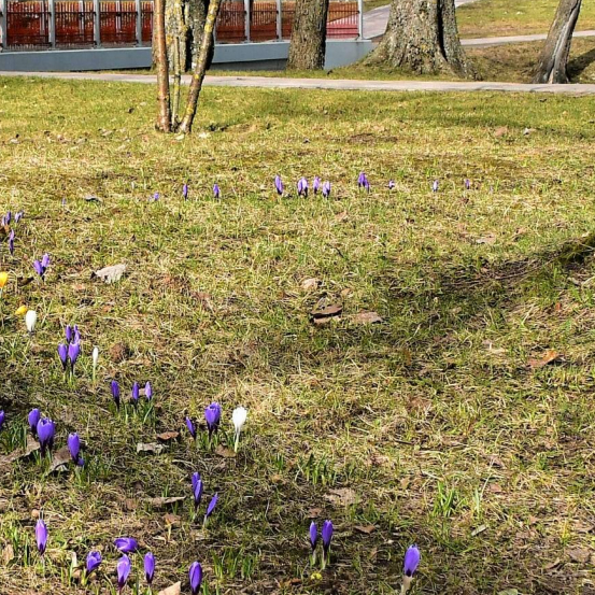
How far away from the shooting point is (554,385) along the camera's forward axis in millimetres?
3889

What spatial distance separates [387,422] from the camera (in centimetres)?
373

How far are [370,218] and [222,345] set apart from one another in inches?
71.0

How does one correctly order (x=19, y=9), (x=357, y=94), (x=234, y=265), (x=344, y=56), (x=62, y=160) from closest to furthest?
(x=234, y=265) → (x=62, y=160) → (x=357, y=94) → (x=19, y=9) → (x=344, y=56)

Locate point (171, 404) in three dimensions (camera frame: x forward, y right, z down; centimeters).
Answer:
(389, -38, 32)

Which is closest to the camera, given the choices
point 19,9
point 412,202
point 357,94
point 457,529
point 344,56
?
point 457,529

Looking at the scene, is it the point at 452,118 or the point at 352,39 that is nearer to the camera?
the point at 452,118

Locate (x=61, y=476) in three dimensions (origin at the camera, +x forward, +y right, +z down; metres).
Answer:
(3.37, -0.61, 0.46)

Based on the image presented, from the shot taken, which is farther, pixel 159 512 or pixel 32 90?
pixel 32 90

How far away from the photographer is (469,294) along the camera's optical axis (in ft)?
15.5

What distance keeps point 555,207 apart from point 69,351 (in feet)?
10.0

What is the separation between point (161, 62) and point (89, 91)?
498cm

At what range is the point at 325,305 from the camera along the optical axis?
4.73 metres

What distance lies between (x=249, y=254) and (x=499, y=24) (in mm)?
27751

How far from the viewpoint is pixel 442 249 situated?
543cm

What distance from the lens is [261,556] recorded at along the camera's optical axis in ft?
9.78

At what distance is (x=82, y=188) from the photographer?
6.66m

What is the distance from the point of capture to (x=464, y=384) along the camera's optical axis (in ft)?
13.0

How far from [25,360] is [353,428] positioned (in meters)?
1.18

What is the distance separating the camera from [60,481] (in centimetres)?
333

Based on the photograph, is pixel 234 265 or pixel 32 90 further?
pixel 32 90

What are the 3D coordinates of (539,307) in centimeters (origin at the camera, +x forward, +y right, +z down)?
(441, 83, 3)

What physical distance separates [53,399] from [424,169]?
3948 millimetres
